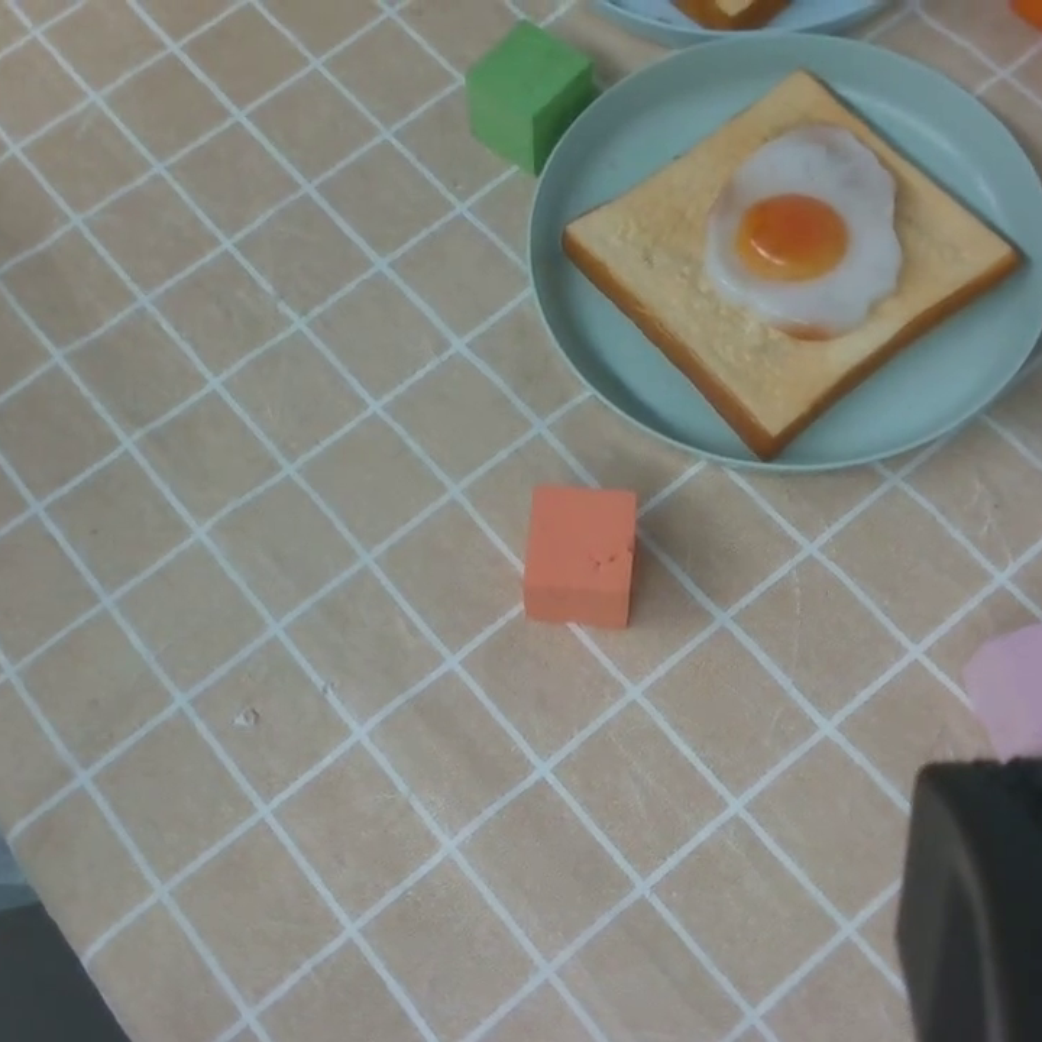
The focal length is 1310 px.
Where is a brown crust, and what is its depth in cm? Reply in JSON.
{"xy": [761, 439], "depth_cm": 45.0}
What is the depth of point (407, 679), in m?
0.442
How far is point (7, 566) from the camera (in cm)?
47.1
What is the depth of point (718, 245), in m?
0.475
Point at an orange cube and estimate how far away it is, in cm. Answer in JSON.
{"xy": [582, 518], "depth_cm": 42.3}
